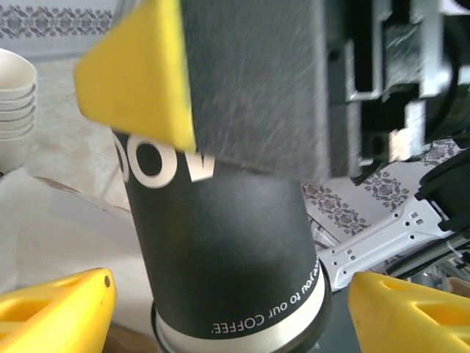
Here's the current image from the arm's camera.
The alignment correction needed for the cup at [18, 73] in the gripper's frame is 28.0 centimeters to the left and 3.1 centimeters up.
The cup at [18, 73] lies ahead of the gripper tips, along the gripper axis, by 32.5 centimeters.
